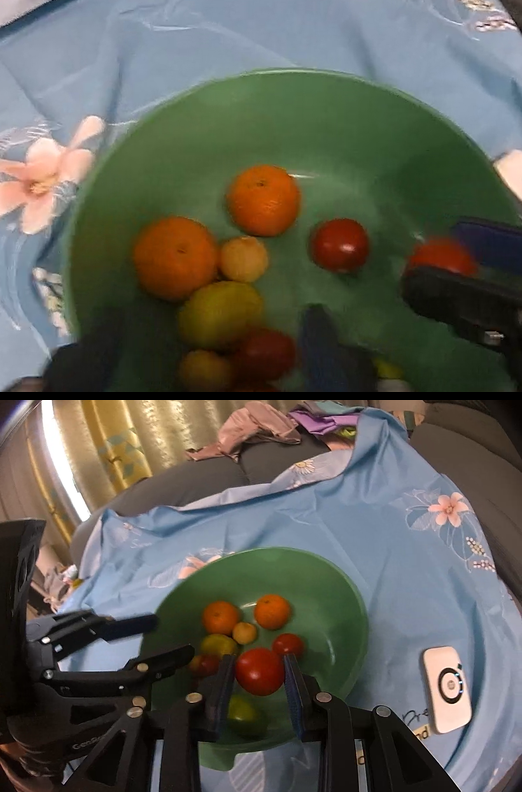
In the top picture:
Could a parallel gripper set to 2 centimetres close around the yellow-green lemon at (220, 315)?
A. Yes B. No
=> B
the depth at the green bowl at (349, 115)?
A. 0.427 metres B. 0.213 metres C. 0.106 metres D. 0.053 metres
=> B
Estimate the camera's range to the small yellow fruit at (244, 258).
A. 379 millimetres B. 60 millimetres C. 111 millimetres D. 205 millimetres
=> D
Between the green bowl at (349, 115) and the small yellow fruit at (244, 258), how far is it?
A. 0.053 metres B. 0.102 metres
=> B
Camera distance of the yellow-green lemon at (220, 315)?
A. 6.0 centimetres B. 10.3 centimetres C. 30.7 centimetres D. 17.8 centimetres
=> D
